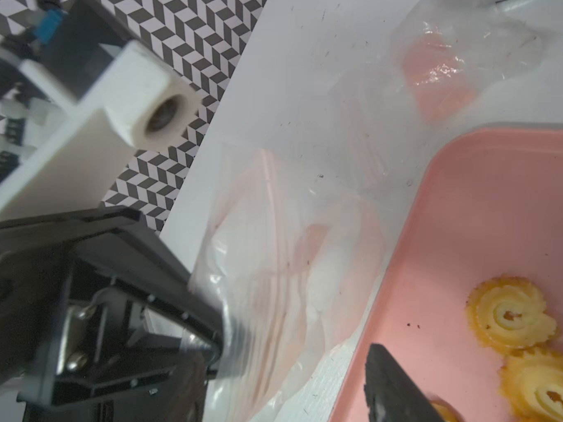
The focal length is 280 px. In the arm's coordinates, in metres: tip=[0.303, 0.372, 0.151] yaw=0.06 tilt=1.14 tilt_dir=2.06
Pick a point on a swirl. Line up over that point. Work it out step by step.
Swirl: pixel (511, 317)
Where the gripper would land: (407, 368)
Offset right in the picture ≈ 0.061 m
Offset up in the picture ≈ 0.022 m
Picture right, in the arm's axes = (cos(yaw), sin(yaw)) = (cos(0.06), sin(0.06)) = (0.998, 0.060)
Picture up, in the arm's axes = (-sin(yaw), cos(yaw)) = (-0.060, 0.998)
Move = offset right × picture right + offset up × picture up = 0.061 × (0.998, 0.060) + 0.022 × (-0.060, 0.998) = (0.060, 0.026) m
New position = tip + move = (0.303, 0.372) + (0.060, 0.026) = (0.363, 0.398) m
Length of the move = √(0.060² + 0.026²) = 0.065 m
Lined up to begin with (within 0.02 m)? 0.065 ≥ 0.02, so no
